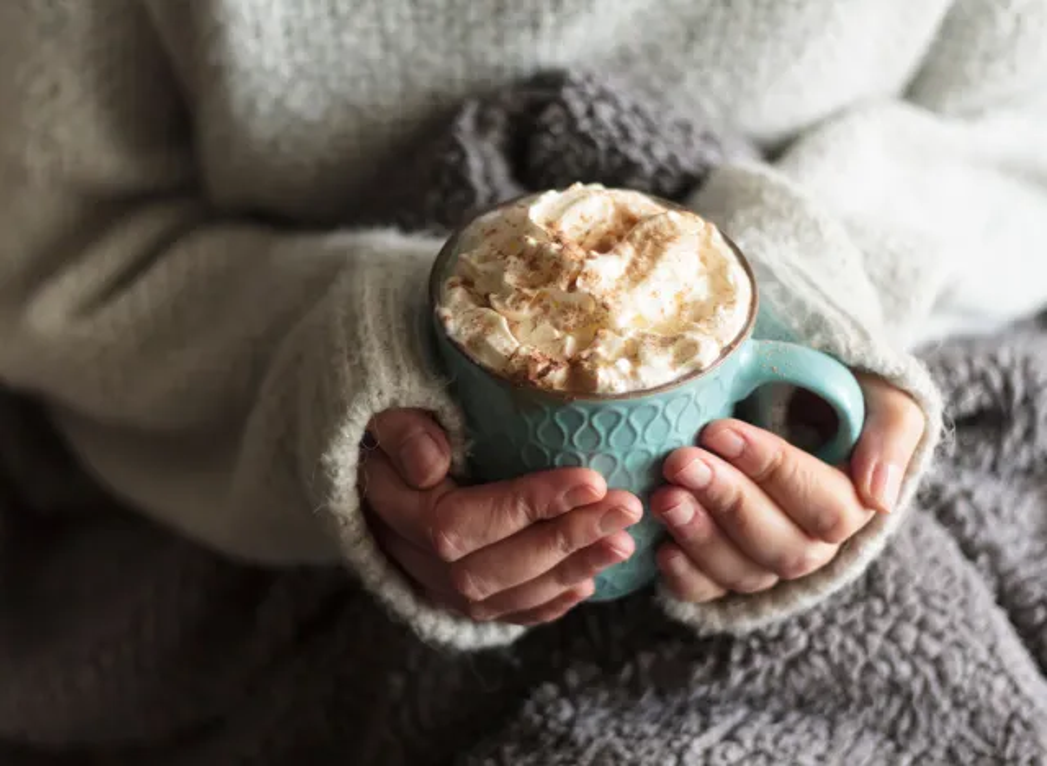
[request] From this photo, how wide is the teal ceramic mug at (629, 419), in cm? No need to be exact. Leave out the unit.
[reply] 11
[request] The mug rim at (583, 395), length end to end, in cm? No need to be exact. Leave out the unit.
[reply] 9
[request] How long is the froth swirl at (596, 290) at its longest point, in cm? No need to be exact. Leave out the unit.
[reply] 8
